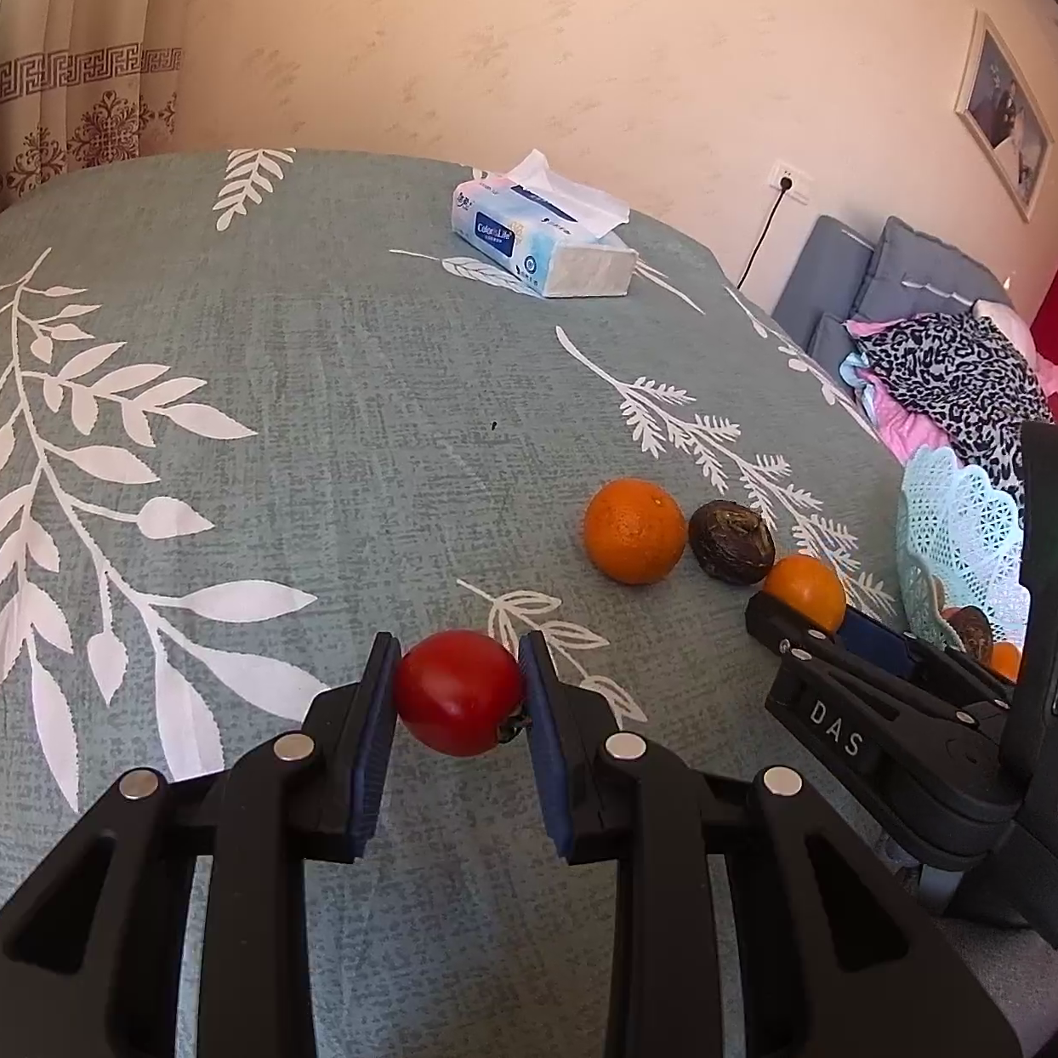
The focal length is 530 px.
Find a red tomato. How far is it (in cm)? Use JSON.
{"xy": [457, 683], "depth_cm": 10.5}
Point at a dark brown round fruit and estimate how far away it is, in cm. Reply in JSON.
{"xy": [730, 541], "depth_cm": 19.7}
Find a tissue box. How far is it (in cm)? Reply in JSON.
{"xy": [509, 223], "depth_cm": 32.3}
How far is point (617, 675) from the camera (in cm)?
16.5
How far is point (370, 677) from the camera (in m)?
0.102
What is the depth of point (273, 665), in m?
0.141
